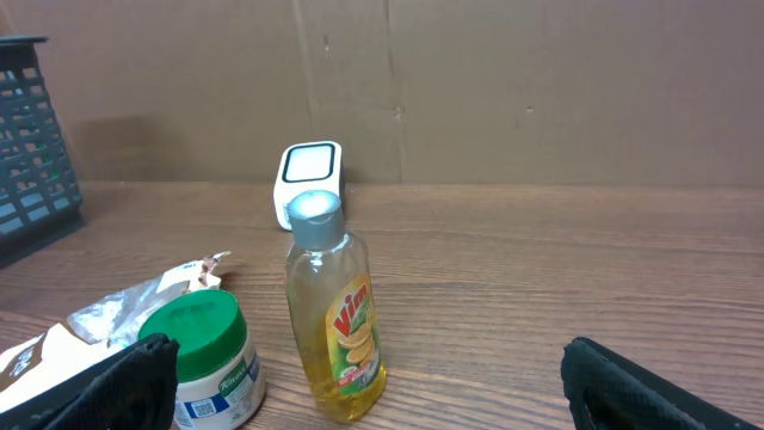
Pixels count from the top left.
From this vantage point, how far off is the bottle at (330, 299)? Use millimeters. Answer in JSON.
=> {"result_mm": 227}
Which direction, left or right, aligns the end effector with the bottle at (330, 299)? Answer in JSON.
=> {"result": "left"}
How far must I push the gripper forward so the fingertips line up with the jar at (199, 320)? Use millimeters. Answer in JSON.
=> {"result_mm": 133}
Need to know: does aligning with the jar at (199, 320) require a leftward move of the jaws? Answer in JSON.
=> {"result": true}
